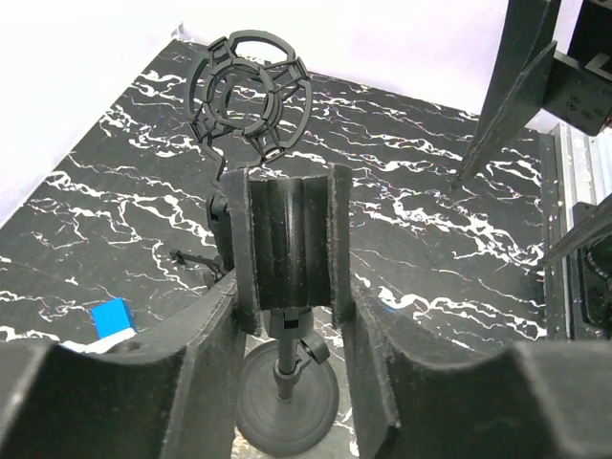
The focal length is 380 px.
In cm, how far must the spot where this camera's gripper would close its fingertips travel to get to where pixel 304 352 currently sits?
15.1

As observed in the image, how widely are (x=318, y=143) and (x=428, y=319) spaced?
31.4 centimetres

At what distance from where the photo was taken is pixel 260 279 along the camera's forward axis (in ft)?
0.391

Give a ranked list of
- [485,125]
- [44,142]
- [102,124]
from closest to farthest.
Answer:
[485,125] → [44,142] → [102,124]

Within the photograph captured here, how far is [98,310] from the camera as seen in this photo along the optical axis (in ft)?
1.323

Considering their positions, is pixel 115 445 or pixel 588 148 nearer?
pixel 115 445

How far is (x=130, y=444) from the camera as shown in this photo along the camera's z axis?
51mm

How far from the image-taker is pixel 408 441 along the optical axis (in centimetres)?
6.5

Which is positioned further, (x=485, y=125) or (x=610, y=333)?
(x=610, y=333)

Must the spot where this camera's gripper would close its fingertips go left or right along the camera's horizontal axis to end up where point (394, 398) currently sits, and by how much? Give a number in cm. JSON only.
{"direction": "right", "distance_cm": 1.9}

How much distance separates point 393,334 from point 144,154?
1.856 ft

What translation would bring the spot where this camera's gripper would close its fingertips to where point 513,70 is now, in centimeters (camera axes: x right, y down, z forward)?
(11.8, -10.6, 5.1)

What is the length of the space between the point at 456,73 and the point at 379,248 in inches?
14.17

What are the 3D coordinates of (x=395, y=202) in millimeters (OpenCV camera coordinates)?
(141, -44, 548)

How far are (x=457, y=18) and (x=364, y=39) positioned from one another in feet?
0.491

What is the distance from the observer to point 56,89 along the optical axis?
20.36 inches

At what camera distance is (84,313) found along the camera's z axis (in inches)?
17.12

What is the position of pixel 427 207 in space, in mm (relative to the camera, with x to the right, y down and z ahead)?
(189, -37, 547)

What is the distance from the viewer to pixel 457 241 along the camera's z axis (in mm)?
519

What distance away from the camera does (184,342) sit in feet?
0.250

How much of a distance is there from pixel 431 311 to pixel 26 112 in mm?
578

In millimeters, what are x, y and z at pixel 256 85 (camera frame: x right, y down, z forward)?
(-75, -263, 668)

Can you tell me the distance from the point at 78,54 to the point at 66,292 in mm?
346

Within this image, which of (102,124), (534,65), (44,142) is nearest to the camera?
(534,65)

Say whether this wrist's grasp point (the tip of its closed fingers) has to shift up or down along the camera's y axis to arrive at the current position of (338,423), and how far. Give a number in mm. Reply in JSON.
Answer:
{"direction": "down", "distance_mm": 182}

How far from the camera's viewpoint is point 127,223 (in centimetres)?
50.2

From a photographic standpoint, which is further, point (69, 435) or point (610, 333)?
point (610, 333)
